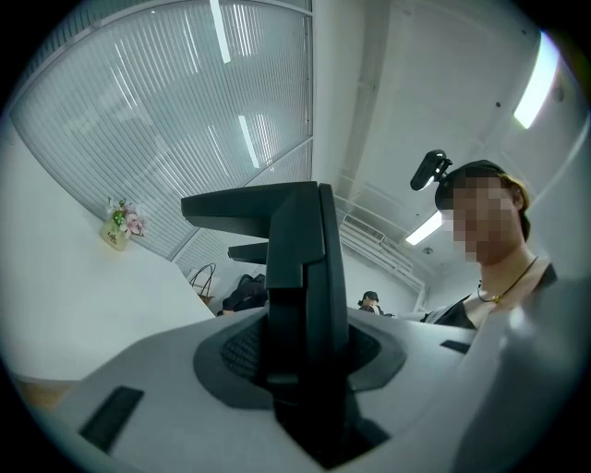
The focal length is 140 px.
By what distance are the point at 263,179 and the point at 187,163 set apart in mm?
566

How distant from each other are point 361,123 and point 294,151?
55.90 inches

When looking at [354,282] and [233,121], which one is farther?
[354,282]

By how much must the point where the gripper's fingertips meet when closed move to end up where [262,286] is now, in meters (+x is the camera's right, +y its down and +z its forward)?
(-0.297, 0.399, 1.090)

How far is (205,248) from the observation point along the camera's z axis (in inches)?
33.53

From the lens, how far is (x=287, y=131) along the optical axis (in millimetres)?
938

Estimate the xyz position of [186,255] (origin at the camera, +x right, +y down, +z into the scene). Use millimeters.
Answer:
(-672, 117, 740)

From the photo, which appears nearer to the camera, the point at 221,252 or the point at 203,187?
the point at 203,187

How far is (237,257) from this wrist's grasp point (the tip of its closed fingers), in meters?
0.093

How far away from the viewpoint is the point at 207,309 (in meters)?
0.573

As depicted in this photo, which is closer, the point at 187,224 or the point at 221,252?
the point at 187,224

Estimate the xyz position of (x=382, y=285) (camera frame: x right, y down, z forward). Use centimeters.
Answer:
(187.3, 103.0, 260.0)

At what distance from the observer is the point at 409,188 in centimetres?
175.3

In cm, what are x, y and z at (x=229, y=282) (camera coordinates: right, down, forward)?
(-63.9, 44.6, 125.7)

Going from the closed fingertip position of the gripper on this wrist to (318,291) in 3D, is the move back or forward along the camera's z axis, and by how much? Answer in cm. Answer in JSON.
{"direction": "back", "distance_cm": 3.0}

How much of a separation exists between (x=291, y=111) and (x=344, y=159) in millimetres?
1710

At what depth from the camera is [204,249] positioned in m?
0.851

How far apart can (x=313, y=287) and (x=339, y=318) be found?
0.024 metres

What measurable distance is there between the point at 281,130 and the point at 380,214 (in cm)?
243.1

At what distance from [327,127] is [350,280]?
2600mm

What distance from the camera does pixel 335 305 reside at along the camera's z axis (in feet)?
0.246

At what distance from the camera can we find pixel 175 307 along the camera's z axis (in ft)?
1.303

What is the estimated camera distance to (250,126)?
0.678 m

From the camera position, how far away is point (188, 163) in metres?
0.533

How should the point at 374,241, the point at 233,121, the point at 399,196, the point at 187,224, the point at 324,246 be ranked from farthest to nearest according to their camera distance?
the point at 374,241 → the point at 399,196 → the point at 187,224 → the point at 233,121 → the point at 324,246

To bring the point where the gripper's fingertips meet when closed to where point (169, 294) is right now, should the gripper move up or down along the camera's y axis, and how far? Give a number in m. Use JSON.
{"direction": "down", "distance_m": 0.178}

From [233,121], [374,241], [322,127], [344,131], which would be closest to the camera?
[233,121]
